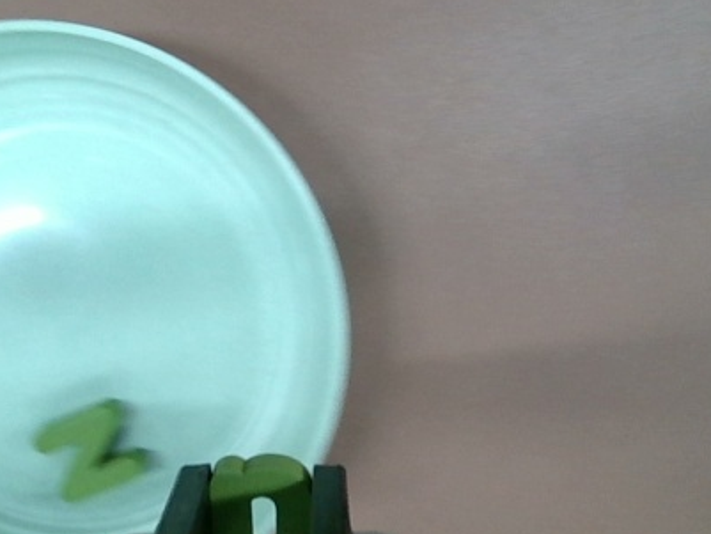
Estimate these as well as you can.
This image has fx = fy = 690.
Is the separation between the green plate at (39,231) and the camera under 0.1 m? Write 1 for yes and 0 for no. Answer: 0
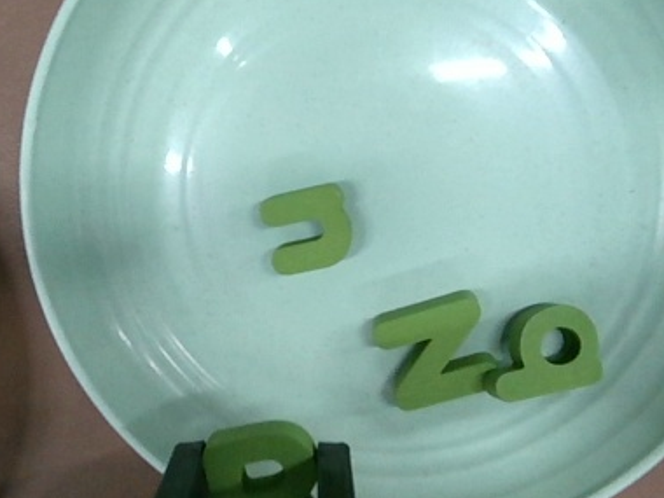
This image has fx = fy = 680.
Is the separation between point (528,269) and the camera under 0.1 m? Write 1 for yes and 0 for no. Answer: 0
